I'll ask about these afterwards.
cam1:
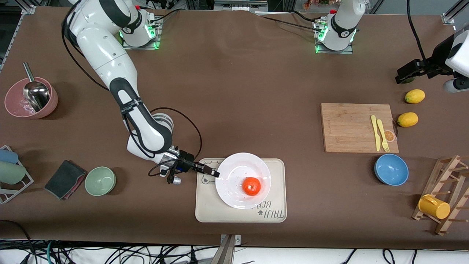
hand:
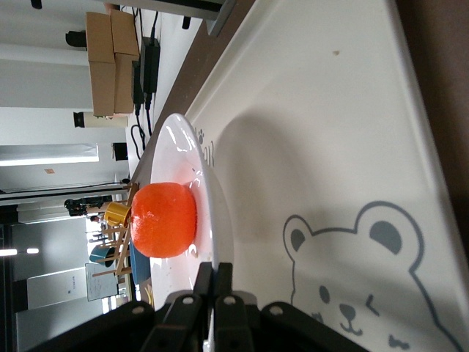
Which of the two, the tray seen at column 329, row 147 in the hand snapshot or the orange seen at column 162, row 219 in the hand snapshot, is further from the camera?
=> Farther: the orange
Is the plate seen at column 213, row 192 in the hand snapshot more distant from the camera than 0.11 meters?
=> yes
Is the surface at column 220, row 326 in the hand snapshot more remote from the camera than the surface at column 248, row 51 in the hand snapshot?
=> no
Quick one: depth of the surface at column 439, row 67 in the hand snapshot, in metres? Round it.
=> Maybe 0.11 meters.
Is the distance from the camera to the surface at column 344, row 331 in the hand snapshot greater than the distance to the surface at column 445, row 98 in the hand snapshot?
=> yes
